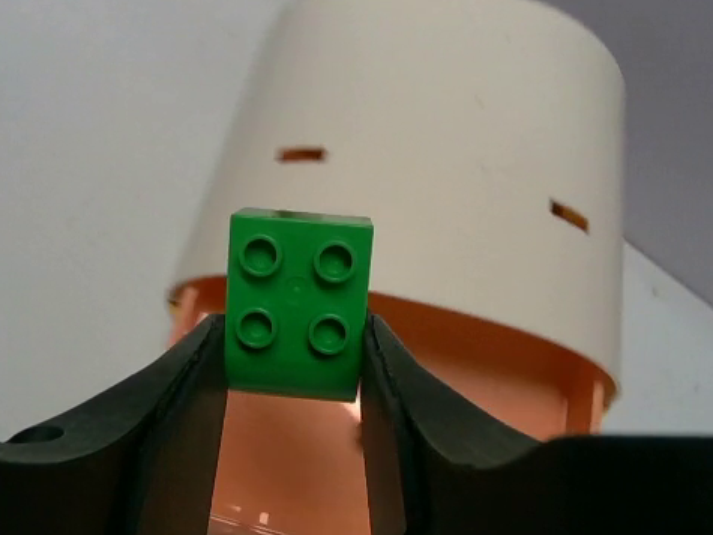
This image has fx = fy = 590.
In this image, the depth of pixel (296,411) is roughly 27 cm.
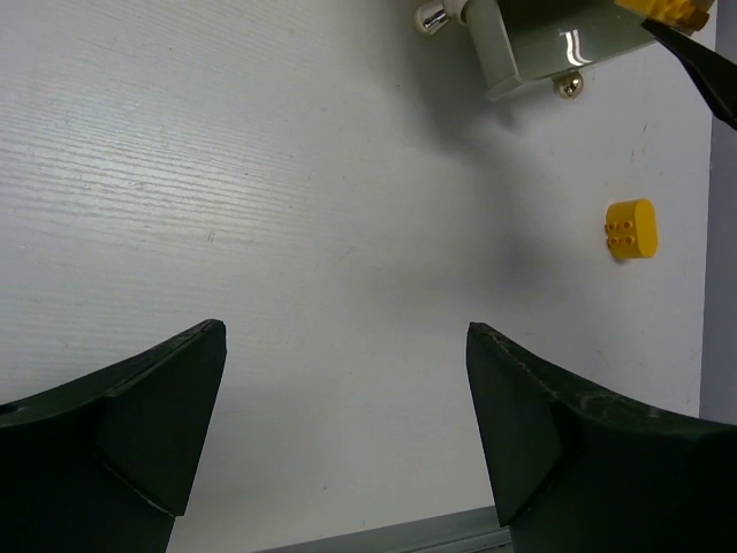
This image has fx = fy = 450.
In this image, the depth of pixel (518,442) is roughly 10 cm.
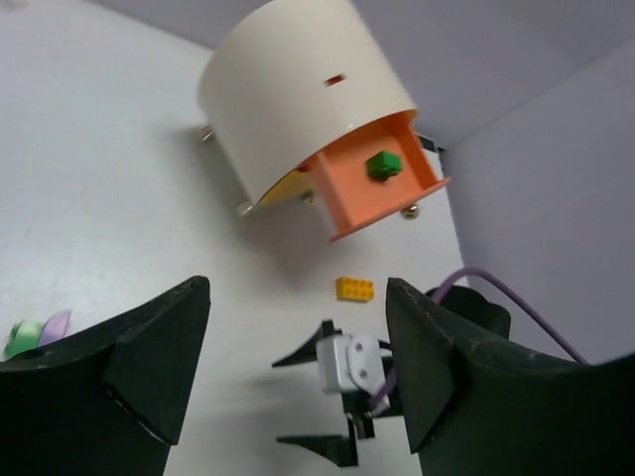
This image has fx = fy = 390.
In this image, the depth of pixel (433,297) is roughly 32 cm.
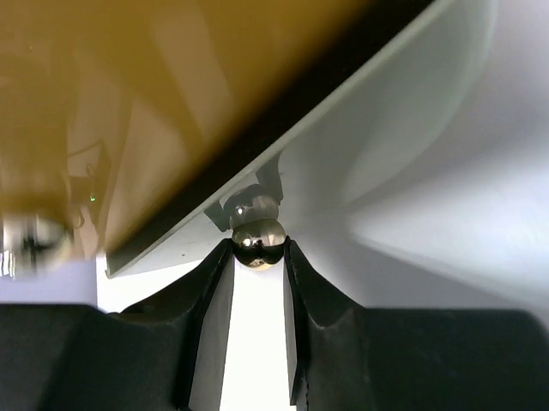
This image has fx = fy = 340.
In this image, the depth of pixel (296,305) is roughly 8 cm.
